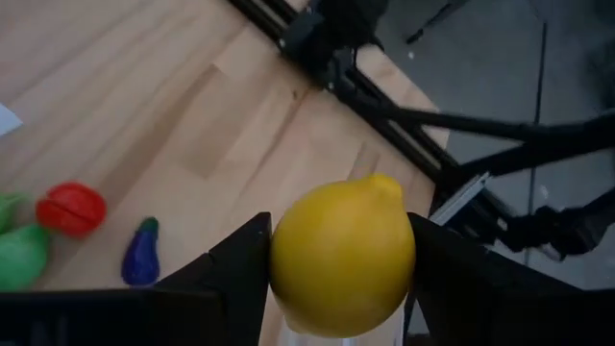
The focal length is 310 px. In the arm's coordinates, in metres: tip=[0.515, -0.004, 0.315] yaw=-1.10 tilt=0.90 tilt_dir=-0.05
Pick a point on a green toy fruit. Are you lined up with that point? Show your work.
Green toy fruit: pixel (21, 257)
Where the gripper would land, going straight down: (338, 230)
Offset right in the image ≈ -0.133 m
Offset up in the image ≈ 0.012 m (measured parallel to the ground, though from here the point appears below the landing spot)
Image right, in the arm's axes = (cos(yaw), sin(yaw)) = (cos(-1.10), sin(-1.10)) = (0.454, -0.891)
Image up, in the arm's axes = (-sin(yaw), cos(yaw)) = (0.891, 0.454)
Move = offset right · image right + offset up · image up = -0.133 · (0.454, -0.891) + 0.012 · (0.891, 0.454) = (-0.050, 0.124) m
New position = tip + move = (0.515, -0.004) + (-0.050, 0.124) = (0.465, 0.120) m
Distance to move = √((-0.050)² + 0.124²) = 0.134 m
Lined up (within 0.02 m)? 0.134 ≥ 0.02, so no
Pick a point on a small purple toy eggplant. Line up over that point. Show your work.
Small purple toy eggplant: pixel (140, 266)
Where the gripper would land, going straight down: (338, 230)
Offset right in the image ≈ -0.039 m
Offset up in the image ≈ 0.011 m (measured parallel to the ground, though from here the point appears below the landing spot)
Image right, in the arm's axes = (cos(yaw), sin(yaw)) = (cos(-1.10), sin(-1.10)) = (0.454, -0.891)
Image up, in the arm's axes = (-sin(yaw), cos(yaw)) = (0.891, 0.454)
Move = offset right · image right + offset up · image up = -0.039 · (0.454, -0.891) + 0.011 · (0.891, 0.454) = (-0.008, 0.040) m
New position = tip + move = (0.515, -0.004) + (-0.008, 0.040) = (0.507, 0.036) m
Distance to move = √((-0.008)² + 0.040²) = 0.041 m
Lined up already (within 0.02 m)? 0.041 ≥ 0.02, so no
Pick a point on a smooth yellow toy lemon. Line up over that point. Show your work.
Smooth yellow toy lemon: pixel (343, 259)
Where the gripper would land, going straight down: (338, 230)
Offset right in the image ≈ -0.014 m
Offset up in the image ≈ -0.013 m
Image right, in the arm's axes = (cos(yaw), sin(yaw)) = (cos(-1.10), sin(-1.10)) = (0.454, -0.891)
Image up, in the arm's axes = (-sin(yaw), cos(yaw)) = (0.891, 0.454)
Move = offset right · image right + offset up · image up = -0.014 · (0.454, -0.891) + (-0.013) · (0.891, 0.454) = (-0.018, 0.007) m
New position = tip + move = (0.515, -0.004) + (-0.018, 0.007) = (0.497, 0.003) m
Distance to move = √((-0.018)² + 0.007²) = 0.019 m
Lined up already (within 0.02 m)? 0.019 < 0.02, so yes
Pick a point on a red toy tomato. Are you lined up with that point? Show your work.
Red toy tomato: pixel (72, 209)
Where the gripper would land, going straight down: (338, 230)
Offset right in the image ≈ -0.107 m
Offset up in the image ≈ 0.056 m
Image right, in the arm's axes = (cos(yaw), sin(yaw)) = (cos(-1.10), sin(-1.10)) = (0.454, -0.891)
Image up, in the arm's axes = (-sin(yaw), cos(yaw)) = (0.891, 0.454)
Move = offset right · image right + offset up · image up = -0.107 · (0.454, -0.891) + 0.056 · (0.891, 0.454) = (0.001, 0.121) m
New position = tip + move = (0.515, -0.004) + (0.001, 0.121) = (0.516, 0.117) m
Distance to move = √(0.001² + 0.121²) = 0.121 m
Lined up (within 0.02 m)? 0.121 ≥ 0.02, so no
